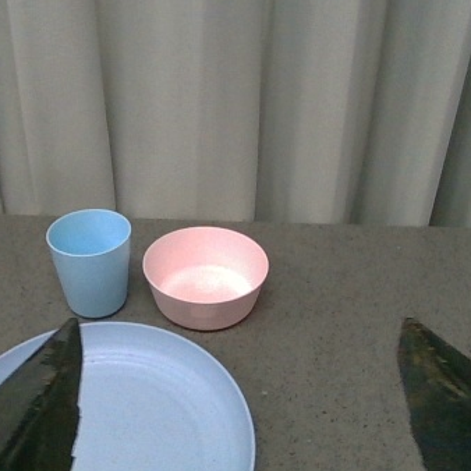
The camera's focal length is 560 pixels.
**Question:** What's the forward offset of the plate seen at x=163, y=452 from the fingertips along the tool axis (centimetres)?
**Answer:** 18.2 cm.

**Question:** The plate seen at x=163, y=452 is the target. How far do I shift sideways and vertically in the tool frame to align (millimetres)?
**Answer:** Left: 24 mm, down: 284 mm.

